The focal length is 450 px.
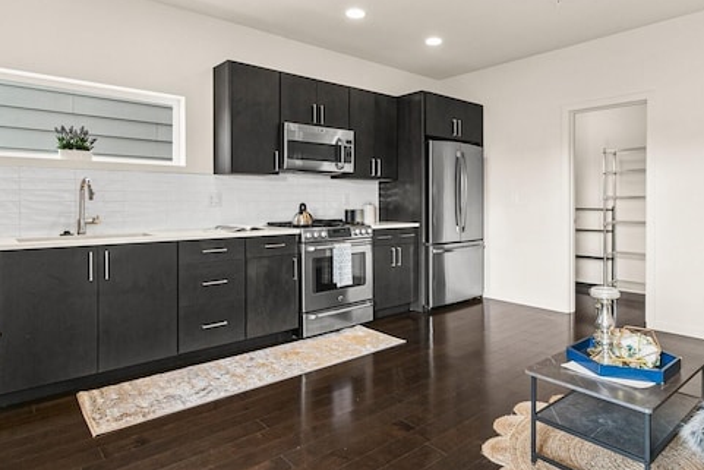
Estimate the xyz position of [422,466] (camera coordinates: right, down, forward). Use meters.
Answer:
(0.34, 1.09, 2.18)

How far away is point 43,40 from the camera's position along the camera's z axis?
342 cm

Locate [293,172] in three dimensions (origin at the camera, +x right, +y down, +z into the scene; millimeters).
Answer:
(-564, -626, 4479)

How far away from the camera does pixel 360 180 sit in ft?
17.6

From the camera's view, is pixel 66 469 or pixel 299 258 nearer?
pixel 66 469

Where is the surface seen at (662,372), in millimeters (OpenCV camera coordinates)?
(1325, 586, 1861)

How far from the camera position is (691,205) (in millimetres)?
3877

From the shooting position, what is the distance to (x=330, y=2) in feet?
12.4

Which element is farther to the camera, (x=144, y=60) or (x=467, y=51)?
(x=467, y=51)

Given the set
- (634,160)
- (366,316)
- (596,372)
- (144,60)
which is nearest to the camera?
(596,372)

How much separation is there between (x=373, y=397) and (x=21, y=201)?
2.83 m

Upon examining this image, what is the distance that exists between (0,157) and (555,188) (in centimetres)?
497

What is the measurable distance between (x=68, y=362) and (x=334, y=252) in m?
2.21

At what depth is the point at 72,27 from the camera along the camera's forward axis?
11.6 ft

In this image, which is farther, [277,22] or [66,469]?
[277,22]

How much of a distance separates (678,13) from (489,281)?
3.42 meters

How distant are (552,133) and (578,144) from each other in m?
1.73

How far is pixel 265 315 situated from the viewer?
4003 millimetres

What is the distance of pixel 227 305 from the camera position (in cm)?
378

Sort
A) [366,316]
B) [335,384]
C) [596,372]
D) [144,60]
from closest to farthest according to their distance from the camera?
[596,372], [335,384], [144,60], [366,316]

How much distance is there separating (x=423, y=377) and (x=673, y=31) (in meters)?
3.87

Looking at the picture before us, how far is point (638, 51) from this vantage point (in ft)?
13.5

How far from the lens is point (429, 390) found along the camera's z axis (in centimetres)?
302
